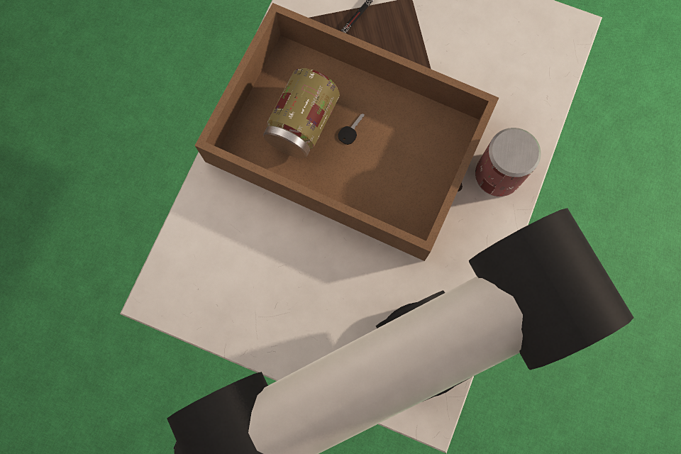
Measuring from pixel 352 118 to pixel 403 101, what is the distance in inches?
3.48

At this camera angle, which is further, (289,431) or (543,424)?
(543,424)

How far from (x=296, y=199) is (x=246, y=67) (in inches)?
8.48

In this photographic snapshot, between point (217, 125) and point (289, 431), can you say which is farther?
point (217, 125)

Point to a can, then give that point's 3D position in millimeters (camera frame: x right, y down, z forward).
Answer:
[507, 162], at (236, -92, 931)

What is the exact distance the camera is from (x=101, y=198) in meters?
1.915

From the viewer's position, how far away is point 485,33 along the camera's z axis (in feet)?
3.601

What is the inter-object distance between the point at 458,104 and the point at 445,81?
0.059 metres

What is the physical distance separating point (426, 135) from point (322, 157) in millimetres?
171

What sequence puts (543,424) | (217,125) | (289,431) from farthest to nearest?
1. (543,424)
2. (217,125)
3. (289,431)

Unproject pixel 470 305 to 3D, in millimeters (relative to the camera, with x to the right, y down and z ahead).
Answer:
(116, 70, 589)

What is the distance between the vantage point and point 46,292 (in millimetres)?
1854

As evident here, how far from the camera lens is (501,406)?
5.817 ft

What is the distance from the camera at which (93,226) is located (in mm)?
1896

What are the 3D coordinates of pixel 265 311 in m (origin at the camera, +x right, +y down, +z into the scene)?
(-0.113, 0.127, 0.996)

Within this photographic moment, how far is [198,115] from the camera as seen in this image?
197.1cm

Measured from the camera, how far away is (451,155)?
3.432 ft

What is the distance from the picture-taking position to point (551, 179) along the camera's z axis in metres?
1.917
